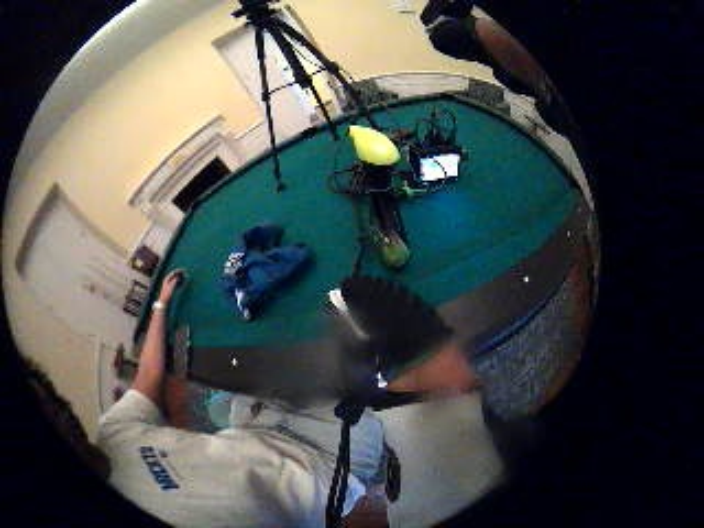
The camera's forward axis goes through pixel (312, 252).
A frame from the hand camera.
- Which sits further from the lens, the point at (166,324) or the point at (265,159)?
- The point at (265,159)
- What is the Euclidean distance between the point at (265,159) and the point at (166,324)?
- 46 in
